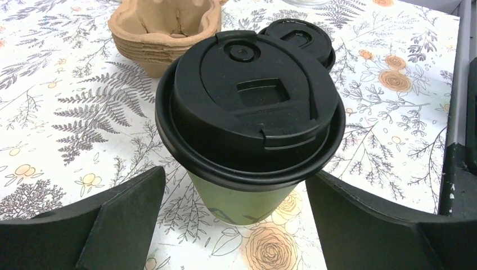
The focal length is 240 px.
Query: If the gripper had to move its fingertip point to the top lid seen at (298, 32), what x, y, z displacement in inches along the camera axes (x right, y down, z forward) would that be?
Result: (2.6, -5.2, 4.4)
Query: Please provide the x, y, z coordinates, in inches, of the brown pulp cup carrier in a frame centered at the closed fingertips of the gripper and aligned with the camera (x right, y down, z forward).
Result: (-4.1, -5.5, 4.2)
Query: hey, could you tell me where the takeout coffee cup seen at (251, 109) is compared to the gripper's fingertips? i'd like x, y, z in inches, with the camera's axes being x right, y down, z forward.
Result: (0.3, -1.2, -2.2)
